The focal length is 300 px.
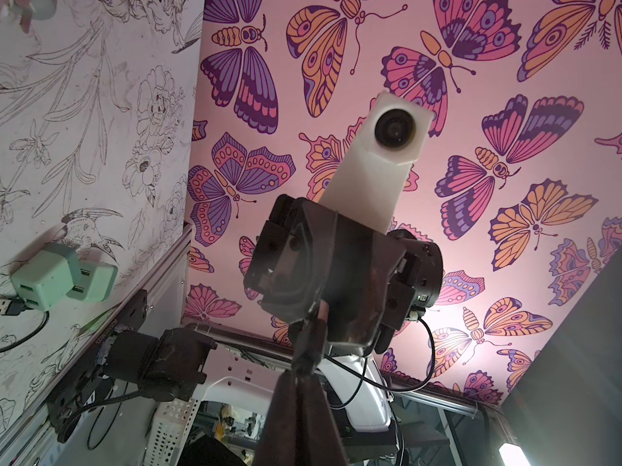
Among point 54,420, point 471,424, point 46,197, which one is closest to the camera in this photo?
point 46,197

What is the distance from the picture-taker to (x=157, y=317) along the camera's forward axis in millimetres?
621

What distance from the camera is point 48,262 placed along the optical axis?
26.6 cm

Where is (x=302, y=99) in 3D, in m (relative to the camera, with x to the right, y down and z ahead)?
(-0.019, -0.244, 0.573)

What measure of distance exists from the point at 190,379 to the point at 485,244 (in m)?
0.642

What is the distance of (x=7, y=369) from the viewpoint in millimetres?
273

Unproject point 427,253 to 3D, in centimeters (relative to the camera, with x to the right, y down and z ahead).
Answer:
(10.2, 1.7, 27.1)

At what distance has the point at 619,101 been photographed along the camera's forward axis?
55.4cm

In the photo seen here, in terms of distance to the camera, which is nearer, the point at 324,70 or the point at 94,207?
the point at 94,207

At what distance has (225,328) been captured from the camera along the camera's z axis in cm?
83.3

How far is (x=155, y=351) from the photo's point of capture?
435mm

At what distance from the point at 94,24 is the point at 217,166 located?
0.373 m

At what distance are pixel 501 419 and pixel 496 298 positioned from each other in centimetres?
35.5

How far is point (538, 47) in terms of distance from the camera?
0.522 meters

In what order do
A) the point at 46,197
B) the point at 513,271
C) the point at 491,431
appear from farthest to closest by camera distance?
the point at 491,431
the point at 513,271
the point at 46,197

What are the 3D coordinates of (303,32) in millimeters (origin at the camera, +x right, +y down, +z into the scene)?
(-14, -336, 524)

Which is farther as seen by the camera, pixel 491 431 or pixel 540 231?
pixel 491 431

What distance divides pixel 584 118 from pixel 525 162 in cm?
11.4

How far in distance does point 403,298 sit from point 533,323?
2.552 feet

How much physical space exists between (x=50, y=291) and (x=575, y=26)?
2.669ft

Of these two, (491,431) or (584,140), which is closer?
(584,140)

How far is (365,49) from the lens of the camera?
1.748ft

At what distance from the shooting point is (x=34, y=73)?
0.223 meters
